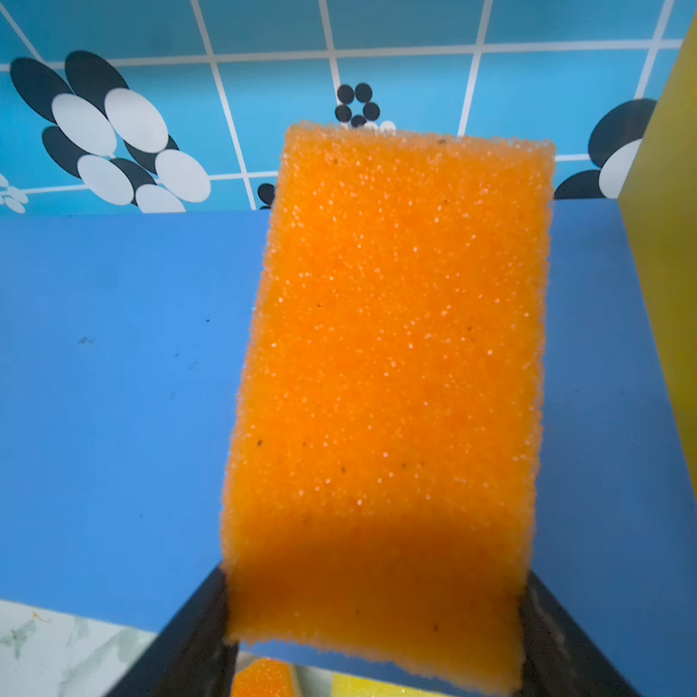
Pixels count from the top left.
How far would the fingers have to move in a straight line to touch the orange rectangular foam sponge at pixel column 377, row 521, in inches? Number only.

0.9

